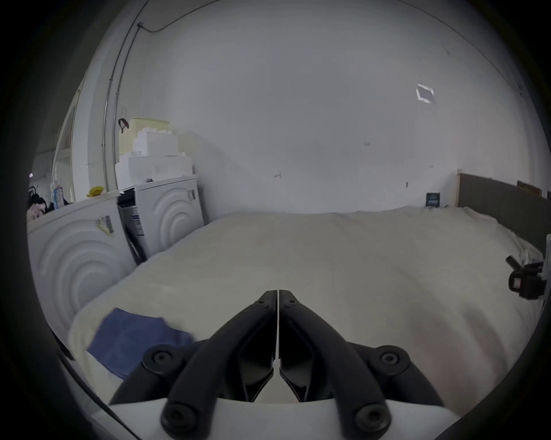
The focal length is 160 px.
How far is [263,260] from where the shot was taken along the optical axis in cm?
53.4

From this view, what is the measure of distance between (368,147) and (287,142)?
572 millimetres

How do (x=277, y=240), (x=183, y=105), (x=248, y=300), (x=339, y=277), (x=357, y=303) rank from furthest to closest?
(x=183, y=105), (x=277, y=240), (x=339, y=277), (x=248, y=300), (x=357, y=303)

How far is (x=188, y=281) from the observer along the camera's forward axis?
43.0cm

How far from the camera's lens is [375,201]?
1046mm

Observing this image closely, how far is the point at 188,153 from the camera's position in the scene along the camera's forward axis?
1184 millimetres

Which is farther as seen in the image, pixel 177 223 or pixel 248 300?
pixel 177 223

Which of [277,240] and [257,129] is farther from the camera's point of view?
[257,129]

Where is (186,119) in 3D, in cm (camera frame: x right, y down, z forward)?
(-77.1, -86.9, 109.3)

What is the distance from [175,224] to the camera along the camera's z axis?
0.886m

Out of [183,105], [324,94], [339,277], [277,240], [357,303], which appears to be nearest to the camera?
[357,303]

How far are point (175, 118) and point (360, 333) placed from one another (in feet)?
5.824

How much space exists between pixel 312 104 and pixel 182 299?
49.72 inches

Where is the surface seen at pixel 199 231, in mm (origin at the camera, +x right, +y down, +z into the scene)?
(-429, 59, 857)

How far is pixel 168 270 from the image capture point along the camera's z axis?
1.573 ft

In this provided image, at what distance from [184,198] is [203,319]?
89.4 cm

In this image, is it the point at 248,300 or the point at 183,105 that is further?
the point at 183,105

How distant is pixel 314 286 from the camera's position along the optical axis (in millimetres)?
391

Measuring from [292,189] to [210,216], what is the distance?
2.375 ft

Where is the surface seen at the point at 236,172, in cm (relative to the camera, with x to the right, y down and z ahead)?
(-29.6, -36.4, 117.3)

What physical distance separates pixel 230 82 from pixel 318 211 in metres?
1.226

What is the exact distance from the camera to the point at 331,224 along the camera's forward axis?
0.817 metres

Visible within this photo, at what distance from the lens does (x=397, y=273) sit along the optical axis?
1.219 feet
